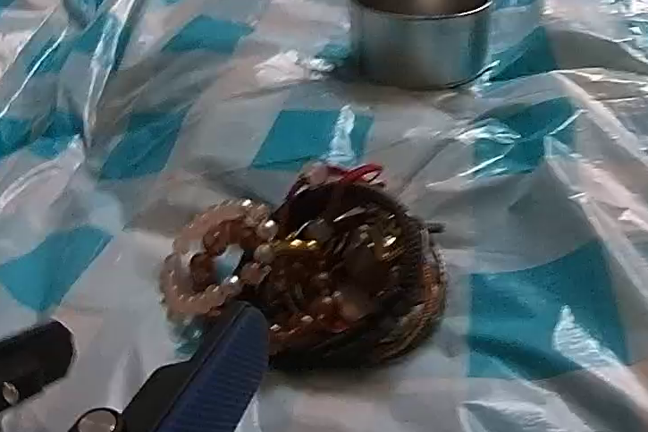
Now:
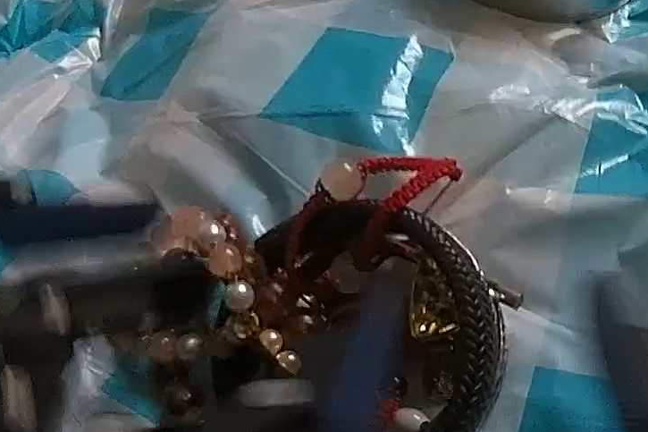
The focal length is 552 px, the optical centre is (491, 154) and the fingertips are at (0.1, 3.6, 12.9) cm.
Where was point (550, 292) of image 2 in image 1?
[470, 236]
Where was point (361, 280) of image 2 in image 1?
[341, 247]
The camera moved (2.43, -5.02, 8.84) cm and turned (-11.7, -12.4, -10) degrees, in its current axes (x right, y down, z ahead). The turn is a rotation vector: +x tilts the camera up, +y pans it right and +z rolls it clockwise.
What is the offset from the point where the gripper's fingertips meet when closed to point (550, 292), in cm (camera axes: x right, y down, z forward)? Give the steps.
In image 1: (470, 236)
Lens distortion: small
Corrected for the turn = (470, 236) rotated by (11.7, 12.4, 10) degrees = (586, 129)
Parallax in y = 129 - 292 = -163 px
Pixels from centre = 129 - 154 = -25 px
Depth = (focal length * move down - pixels from centre * move ahead) / parallax = (552 * (-5.02) - (-25) * 8.84) / (-163) = (-2771.04 - (-221)) / (-163) = -2550.04 / (-163) = 15.6 cm
Right of the camera = (x - centre x) * depth / focal length = (550 - 491) * 15.6 / 552 = 1.7 cm
Down from the camera = (y - centre y) * depth / focal length = (292 - 154) * 15.6 / 552 = 3.9 cm
From the fingertips = (right, down, depth) - fingertips = (1.7, 3.9, 15.6) - (0.1, 3.6, 12.9) = (1.6, 0.3, 2.7) cm
Between the fingers? no
